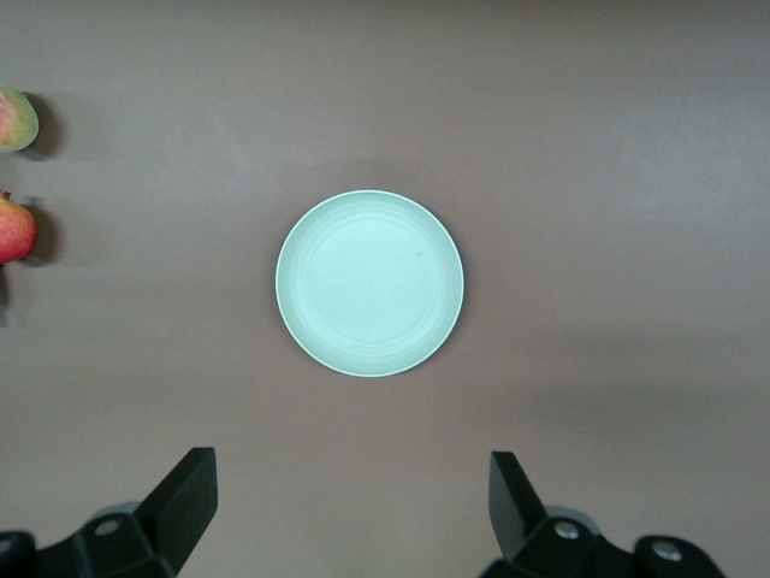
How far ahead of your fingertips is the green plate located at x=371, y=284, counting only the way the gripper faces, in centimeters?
41.9 cm
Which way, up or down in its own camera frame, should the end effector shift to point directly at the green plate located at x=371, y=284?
Up
